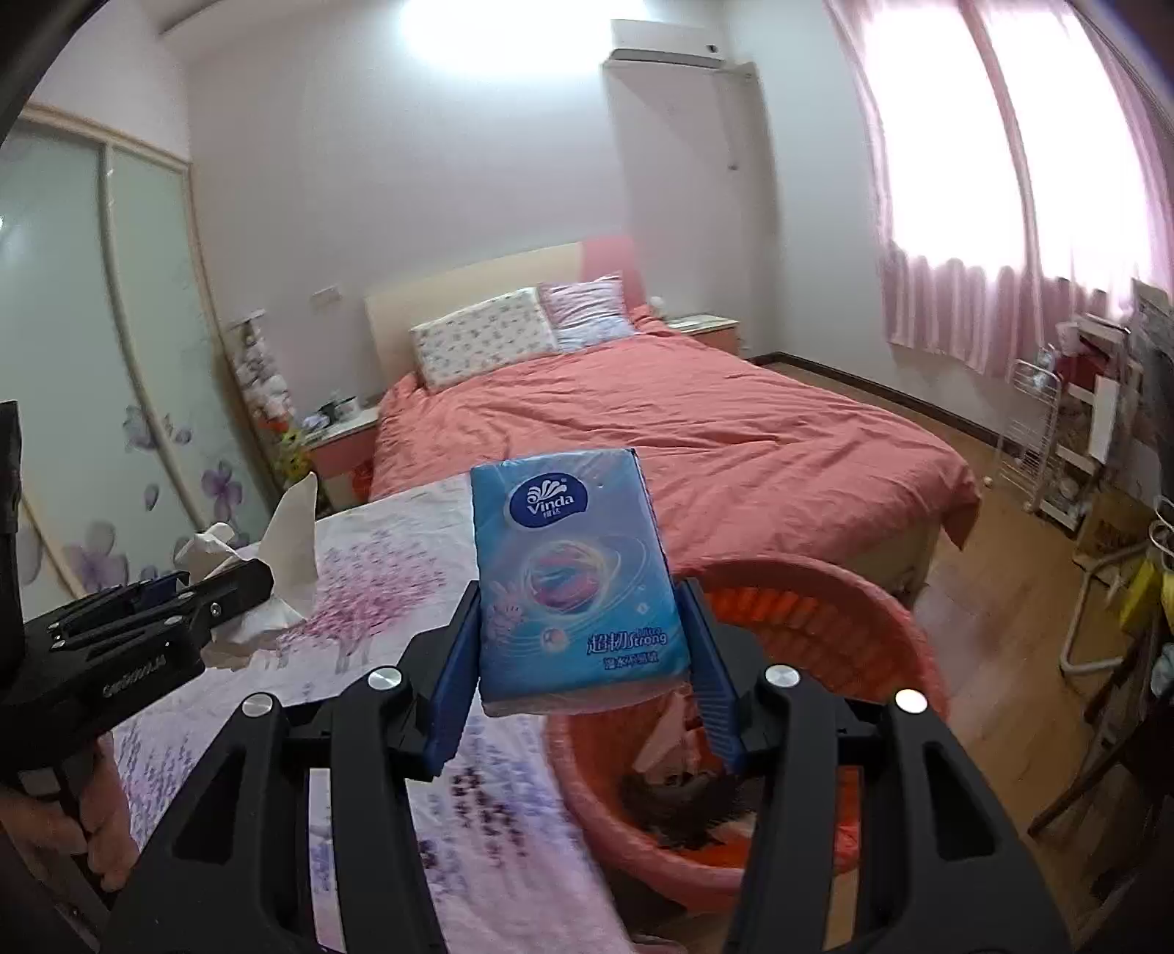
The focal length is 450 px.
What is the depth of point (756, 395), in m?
1.315
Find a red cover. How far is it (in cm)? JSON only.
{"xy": [760, 465], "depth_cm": 93.3}
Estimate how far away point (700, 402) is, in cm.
133.2
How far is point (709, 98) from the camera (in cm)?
207.2
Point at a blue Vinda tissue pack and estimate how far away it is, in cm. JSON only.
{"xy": [580, 624], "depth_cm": 10.1}
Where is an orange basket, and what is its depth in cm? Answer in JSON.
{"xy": [813, 614], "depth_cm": 33.9}
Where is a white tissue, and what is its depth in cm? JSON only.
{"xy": [287, 544], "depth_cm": 15.0}
